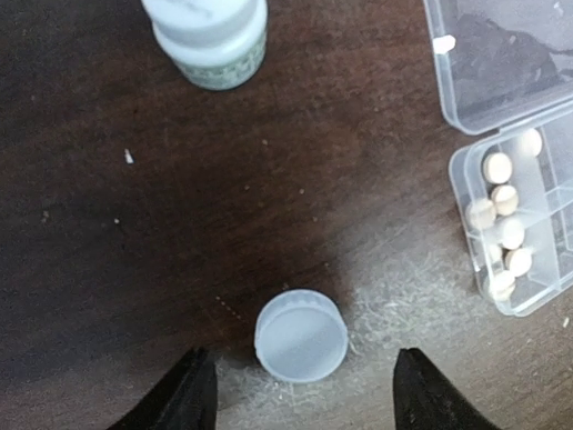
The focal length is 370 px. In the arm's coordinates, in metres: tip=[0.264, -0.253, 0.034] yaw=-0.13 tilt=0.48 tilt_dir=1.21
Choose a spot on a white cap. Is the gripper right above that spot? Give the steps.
White cap: pixel (300, 329)
Where the gripper would land: (300, 346)
Gap right in the image ≈ 0.000 m
Gap up in the image ≈ 0.006 m
Image right, in the arm's axes = (cos(yaw), sin(yaw)) = (cos(-0.13), sin(-0.13)) = (0.992, -0.130)
Image up, in the arm's axes = (-sin(yaw), cos(yaw)) = (0.130, 0.992)
Move = gap right × image right + gap up × image up = 0.000 × (0.992, -0.130) + 0.006 × (0.130, 0.992) = (0.001, 0.006) m
New position = tip + move = (0.264, -0.253) + (0.001, 0.006) = (0.265, -0.247) m
Distance to move = √(0.001² + 0.006²) = 0.006 m
Lined up (within 0.02 m)? 0.006 < 0.02, so yes
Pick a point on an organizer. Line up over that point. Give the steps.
Organizer: pixel (534, 12)
Where the gripper would land: (300, 346)
Gap right in the image ≈ 0.103 m
Gap up in the image ≈ 0.126 m
Image right, in the arm's axes = (cos(yaw), sin(yaw)) = (cos(-0.13), sin(-0.13)) = (0.992, -0.130)
Image up, in the arm's axes = (-sin(yaw), cos(yaw)) = (0.130, 0.992)
Move = gap right × image right + gap up × image up = 0.103 × (0.992, -0.130) + 0.126 × (0.130, 0.992) = (0.119, 0.112) m
New position = tip + move = (0.264, -0.253) + (0.119, 0.112) = (0.383, -0.141) m
Distance to move = √(0.119² + 0.112²) = 0.163 m
Already lined up (within 0.02 m)? 0.163 ≥ 0.02, so no
